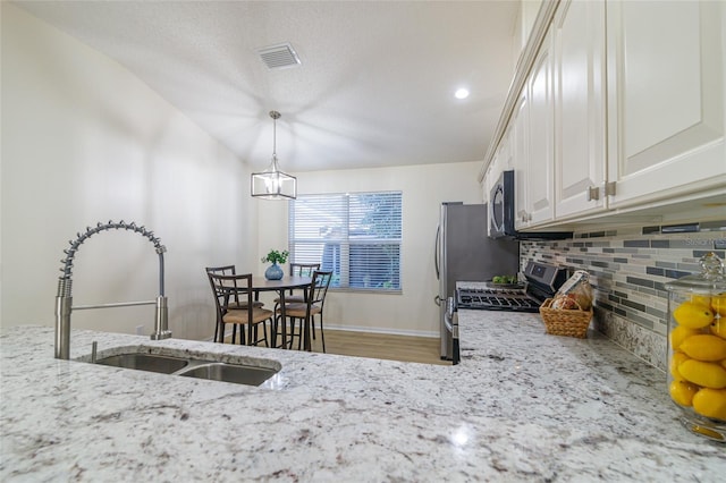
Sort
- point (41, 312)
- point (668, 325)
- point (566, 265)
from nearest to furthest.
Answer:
1. point (668, 325)
2. point (566, 265)
3. point (41, 312)

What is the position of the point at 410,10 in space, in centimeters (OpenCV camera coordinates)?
(32, -155, 203)

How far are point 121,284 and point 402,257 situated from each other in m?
3.14

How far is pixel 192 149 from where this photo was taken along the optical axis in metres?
3.53

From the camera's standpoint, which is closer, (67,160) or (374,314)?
(67,160)

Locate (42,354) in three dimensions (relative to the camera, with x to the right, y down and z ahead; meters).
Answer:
(-1.04, 0.37, 0.98)

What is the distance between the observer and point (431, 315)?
412 centimetres

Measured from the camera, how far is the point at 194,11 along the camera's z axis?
7.04 ft

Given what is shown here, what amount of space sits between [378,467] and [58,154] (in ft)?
10.1

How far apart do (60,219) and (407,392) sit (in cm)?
286

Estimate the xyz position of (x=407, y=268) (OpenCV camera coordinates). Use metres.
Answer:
(0.63, 0.37, 4.23)

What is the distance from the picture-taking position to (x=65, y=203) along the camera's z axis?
2291mm

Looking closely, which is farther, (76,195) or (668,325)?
(76,195)

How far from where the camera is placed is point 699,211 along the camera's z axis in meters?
0.78

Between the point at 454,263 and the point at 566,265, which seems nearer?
the point at 566,265

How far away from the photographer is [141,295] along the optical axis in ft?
9.55

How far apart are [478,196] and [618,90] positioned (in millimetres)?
3427

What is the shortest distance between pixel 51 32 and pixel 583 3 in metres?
3.30

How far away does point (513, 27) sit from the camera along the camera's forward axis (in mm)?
2094

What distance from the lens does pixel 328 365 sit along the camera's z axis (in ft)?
3.09

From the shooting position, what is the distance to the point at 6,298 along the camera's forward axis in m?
1.96

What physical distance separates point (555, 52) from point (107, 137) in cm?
330

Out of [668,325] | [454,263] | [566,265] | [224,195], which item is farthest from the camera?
[224,195]
